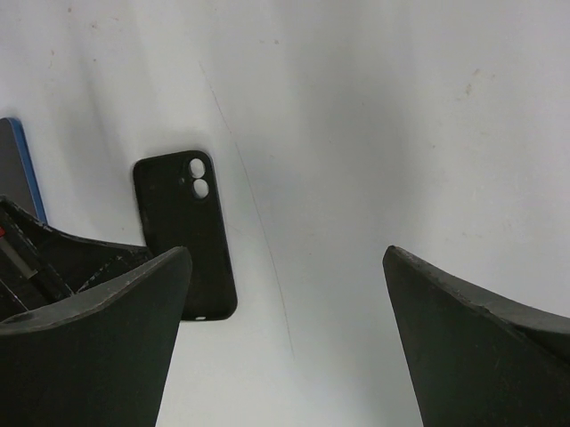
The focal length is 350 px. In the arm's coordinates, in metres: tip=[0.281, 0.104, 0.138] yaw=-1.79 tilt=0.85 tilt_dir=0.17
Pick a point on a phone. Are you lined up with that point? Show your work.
Phone: at (19, 182)
Going straight down, the gripper lands at: (353, 220)
Error right in the image ≈ -0.380 m
Error up in the image ≈ 0.027 m
Image right, in the arm's axes = (cos(yaw), sin(yaw)) = (cos(-1.79), sin(-1.79)) = (-0.217, -0.976)
Image up, in the arm's axes = (-sin(yaw), cos(yaw)) = (0.976, -0.217)
Move = error right · image right + error up · image up = -0.380 · (-0.217, -0.976) + 0.027 · (0.976, -0.217) = (0.109, 0.365) m
Goal = tip + move = (0.281, 0.104) + (0.109, 0.365) = (0.390, 0.469) m
Distance to move = √(0.109² + 0.365²) = 0.381 m
Lined up (within 0.02 m)? 0.381 ≥ 0.02, so no
